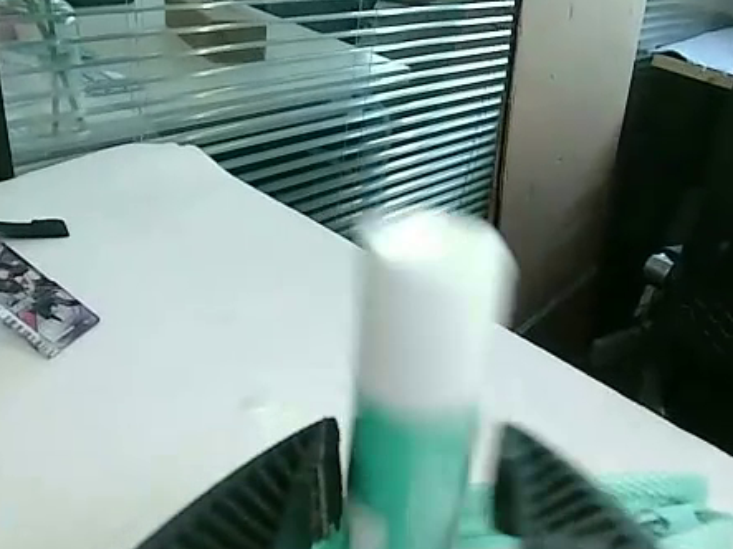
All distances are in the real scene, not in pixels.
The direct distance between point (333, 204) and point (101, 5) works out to 42.4 centimetres.
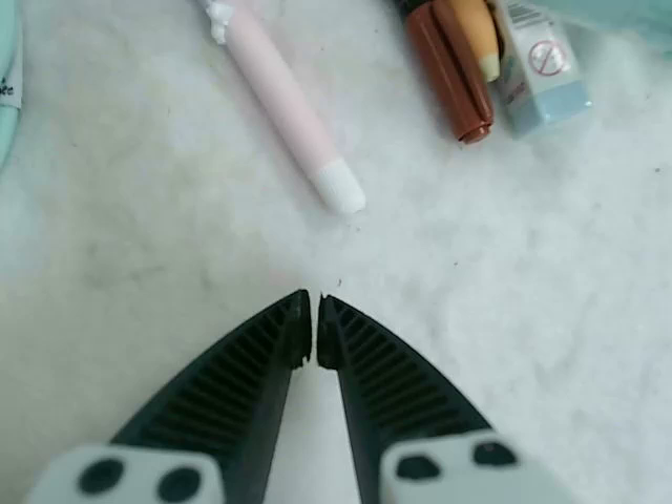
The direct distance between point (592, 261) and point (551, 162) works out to 4.3 centimetres.
